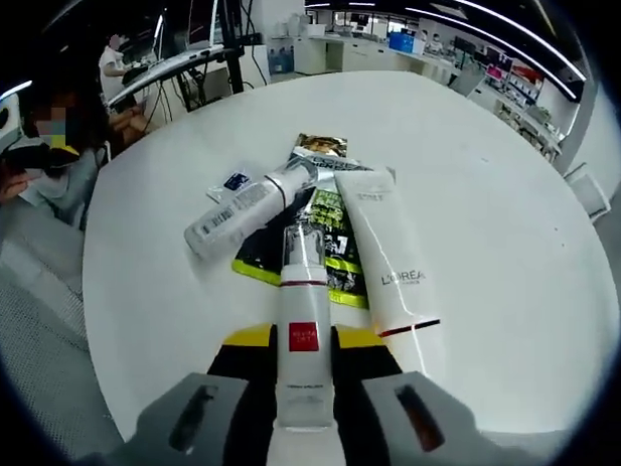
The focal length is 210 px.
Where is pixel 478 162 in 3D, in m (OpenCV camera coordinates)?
(0.277, -0.116, 0.252)

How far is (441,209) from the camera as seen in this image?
0.190 meters

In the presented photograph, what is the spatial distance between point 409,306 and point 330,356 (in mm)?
53

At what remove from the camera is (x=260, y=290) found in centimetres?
14.6

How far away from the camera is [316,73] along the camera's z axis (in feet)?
9.201

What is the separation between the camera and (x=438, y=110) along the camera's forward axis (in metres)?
0.373

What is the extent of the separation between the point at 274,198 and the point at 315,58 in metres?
3.666

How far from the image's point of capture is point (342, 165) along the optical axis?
0.726 feet

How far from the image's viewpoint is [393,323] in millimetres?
105

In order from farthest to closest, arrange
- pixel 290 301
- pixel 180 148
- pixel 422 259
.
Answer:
pixel 180 148 → pixel 422 259 → pixel 290 301

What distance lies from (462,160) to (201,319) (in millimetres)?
376

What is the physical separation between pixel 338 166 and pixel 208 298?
0.590 ft

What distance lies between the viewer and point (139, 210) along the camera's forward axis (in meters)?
0.194

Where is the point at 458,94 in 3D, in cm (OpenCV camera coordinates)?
(60.5, -56.3, 55.9)

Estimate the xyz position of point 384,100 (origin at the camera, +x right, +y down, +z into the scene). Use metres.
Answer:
(0.161, -0.284, 0.369)

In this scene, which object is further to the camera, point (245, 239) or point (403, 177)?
point (403, 177)

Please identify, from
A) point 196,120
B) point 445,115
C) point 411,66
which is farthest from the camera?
point 411,66

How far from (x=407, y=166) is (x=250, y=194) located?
0.186 metres

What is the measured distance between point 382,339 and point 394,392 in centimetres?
5.6

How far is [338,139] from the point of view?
25.7 centimetres

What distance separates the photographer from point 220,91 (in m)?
1.602

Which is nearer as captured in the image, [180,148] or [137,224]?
[137,224]
